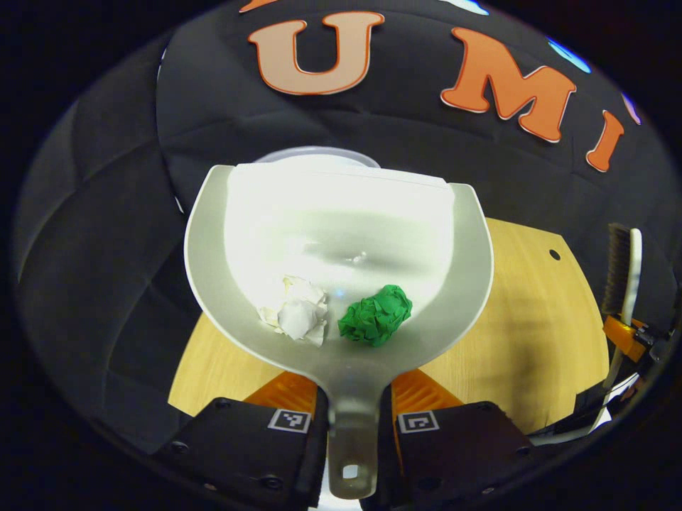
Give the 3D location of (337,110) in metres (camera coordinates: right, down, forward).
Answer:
(-0.012, -0.353, 0.393)

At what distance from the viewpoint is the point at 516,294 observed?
367mm

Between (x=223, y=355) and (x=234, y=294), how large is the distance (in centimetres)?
25.7

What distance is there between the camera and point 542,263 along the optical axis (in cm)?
43.0

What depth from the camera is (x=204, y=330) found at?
0.323m

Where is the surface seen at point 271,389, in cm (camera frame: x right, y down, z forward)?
(-3.3, 7.0, 8.5)

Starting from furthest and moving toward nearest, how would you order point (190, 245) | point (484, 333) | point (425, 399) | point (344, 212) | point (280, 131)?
point (280, 131), point (484, 333), point (344, 212), point (190, 245), point (425, 399)

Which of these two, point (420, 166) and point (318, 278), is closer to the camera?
point (318, 278)

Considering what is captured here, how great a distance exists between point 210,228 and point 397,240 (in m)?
0.126

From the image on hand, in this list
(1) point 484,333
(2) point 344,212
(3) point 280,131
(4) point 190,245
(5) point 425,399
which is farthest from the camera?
(3) point 280,131

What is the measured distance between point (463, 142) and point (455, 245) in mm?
434

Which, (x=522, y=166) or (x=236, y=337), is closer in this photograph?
(x=236, y=337)

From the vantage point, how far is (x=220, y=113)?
0.367 m

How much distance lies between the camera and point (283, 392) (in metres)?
0.084

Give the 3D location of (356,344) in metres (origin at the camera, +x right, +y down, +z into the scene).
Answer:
(0.009, 0.063, 0.131)

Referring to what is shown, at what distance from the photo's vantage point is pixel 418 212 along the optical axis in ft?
0.506

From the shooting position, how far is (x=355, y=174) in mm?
150

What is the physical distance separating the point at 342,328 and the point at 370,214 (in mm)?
89

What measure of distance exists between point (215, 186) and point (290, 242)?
72 mm

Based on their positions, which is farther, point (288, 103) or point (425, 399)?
point (288, 103)

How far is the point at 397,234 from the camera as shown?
15.4 centimetres

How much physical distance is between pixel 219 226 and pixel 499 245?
596mm

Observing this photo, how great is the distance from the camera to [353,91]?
350 mm
